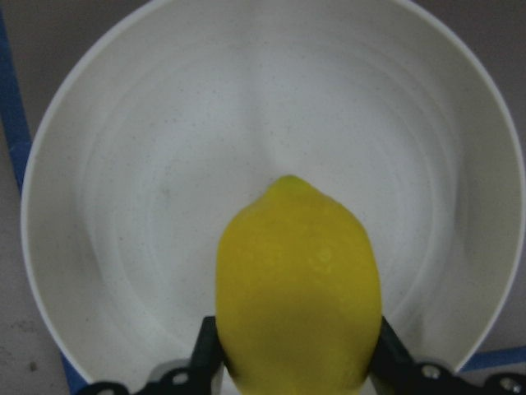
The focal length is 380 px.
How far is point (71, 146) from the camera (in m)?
0.145
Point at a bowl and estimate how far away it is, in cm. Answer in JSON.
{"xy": [201, 100], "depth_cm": 15.7}
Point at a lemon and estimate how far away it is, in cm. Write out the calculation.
Pixel: (298, 300)
Edge pixels: (216, 285), (379, 285)
Size in pixels = 379 - 216 = 163 px
Real size ≈ 5.7 cm
Depth = focal length × real size / size in pixels = 380 × 5.7 / 163 = 13.3 cm
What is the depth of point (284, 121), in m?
0.161
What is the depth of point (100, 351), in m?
0.162
